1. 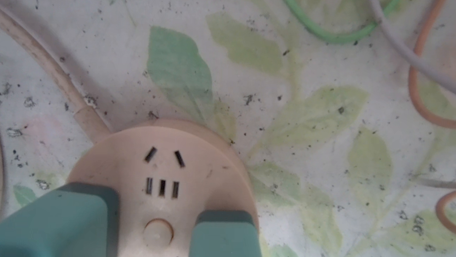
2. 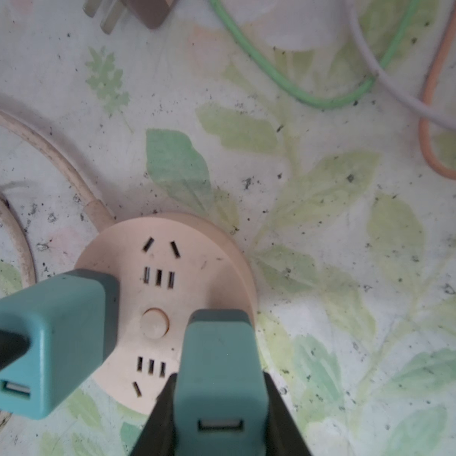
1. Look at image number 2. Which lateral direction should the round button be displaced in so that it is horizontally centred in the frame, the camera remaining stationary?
right
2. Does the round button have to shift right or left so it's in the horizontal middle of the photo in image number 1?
right
